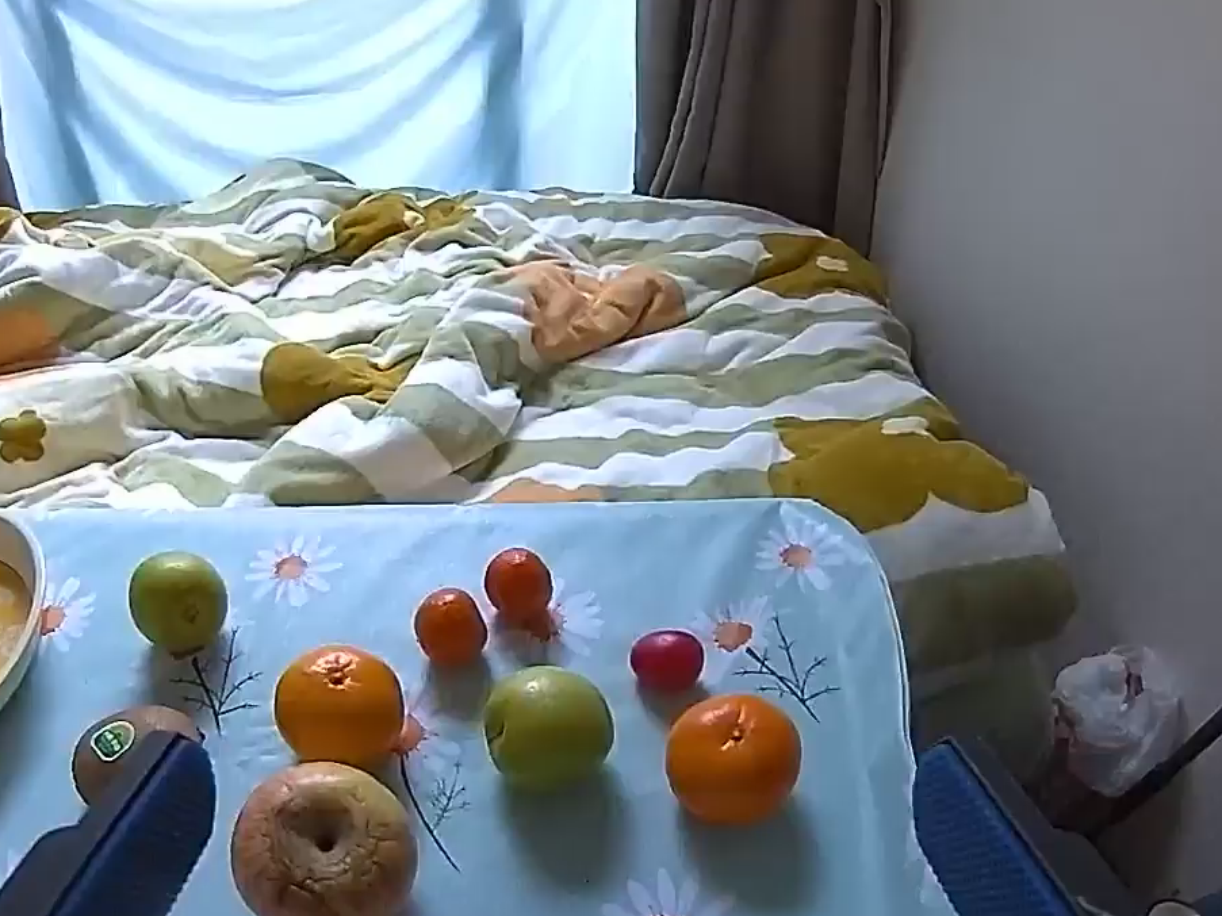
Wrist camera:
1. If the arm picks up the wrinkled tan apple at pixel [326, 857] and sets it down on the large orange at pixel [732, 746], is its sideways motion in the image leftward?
no
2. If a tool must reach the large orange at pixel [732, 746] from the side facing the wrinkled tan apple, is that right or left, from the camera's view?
left
